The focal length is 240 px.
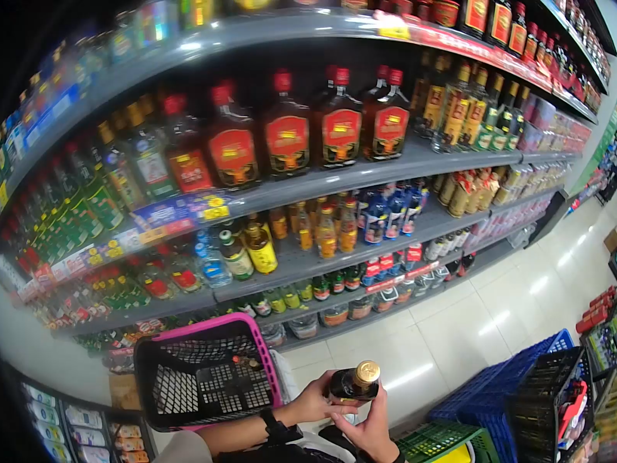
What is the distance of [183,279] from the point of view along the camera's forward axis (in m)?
0.624

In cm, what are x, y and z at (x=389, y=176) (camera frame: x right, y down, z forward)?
(19.8, -13.8, 55.6)

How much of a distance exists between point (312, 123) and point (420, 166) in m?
0.317

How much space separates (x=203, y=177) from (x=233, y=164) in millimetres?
71

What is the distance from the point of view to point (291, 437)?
13.05 inches

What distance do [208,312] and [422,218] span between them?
93.5 centimetres

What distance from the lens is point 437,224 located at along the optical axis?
871 mm

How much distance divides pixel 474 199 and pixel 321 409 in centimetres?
92.3

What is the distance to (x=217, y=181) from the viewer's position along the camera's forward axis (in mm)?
448

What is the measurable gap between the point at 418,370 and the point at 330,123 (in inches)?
56.08

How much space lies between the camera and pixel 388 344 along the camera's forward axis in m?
1.320

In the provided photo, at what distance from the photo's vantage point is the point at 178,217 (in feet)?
1.475

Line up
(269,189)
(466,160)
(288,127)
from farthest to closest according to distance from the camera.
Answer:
(466,160)
(269,189)
(288,127)

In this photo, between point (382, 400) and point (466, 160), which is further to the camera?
point (466, 160)

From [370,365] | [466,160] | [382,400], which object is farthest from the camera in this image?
[466,160]

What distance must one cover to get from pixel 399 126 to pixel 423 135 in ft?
0.744

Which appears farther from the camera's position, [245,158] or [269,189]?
[269,189]

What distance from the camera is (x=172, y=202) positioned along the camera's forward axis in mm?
428

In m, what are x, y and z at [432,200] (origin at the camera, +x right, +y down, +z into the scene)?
(0.536, -0.139, 0.932)

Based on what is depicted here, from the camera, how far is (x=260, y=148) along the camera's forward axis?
0.432 m

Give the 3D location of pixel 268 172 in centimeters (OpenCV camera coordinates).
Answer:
(-8.5, -12.1, 47.5)

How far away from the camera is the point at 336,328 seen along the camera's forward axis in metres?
1.267
